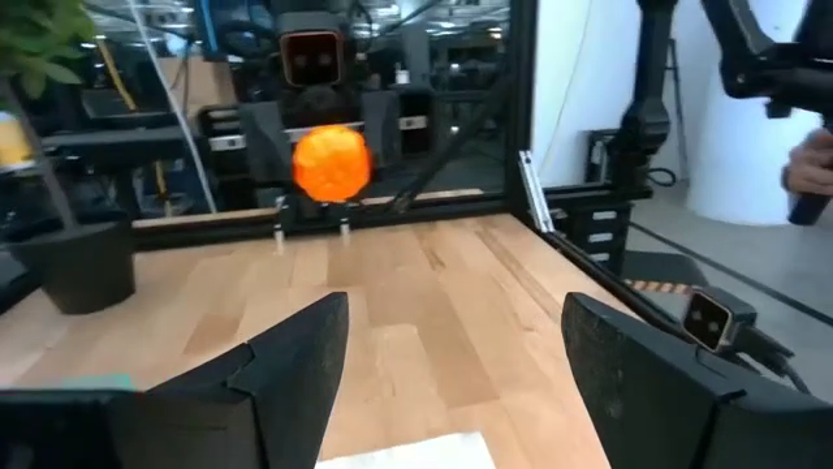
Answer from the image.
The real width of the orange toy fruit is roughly 2.0 inches.
